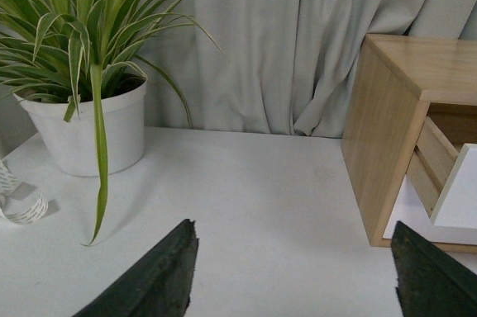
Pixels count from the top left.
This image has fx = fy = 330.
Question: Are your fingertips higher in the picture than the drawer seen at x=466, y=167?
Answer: no

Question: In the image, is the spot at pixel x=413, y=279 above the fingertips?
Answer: no

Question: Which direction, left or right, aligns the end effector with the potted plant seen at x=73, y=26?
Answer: left

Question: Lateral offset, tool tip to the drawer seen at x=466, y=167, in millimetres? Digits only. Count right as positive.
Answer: 151

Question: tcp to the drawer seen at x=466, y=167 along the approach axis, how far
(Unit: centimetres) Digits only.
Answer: 14.2

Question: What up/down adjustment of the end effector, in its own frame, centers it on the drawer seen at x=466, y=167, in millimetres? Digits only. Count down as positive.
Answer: 55

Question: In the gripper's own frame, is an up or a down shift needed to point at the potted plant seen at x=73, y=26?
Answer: up

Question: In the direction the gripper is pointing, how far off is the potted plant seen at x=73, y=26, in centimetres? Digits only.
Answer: 29.3

